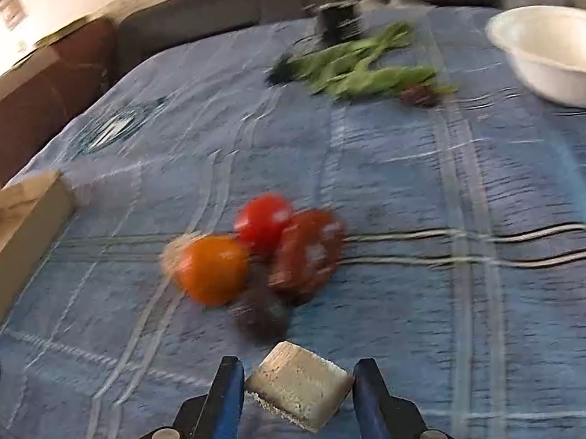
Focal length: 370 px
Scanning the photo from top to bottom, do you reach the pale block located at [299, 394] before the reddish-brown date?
no
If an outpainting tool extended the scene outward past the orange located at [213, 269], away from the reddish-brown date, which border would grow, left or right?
left
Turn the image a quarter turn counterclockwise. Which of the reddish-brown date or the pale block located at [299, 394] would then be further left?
the reddish-brown date
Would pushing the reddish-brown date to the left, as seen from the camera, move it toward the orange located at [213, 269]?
yes
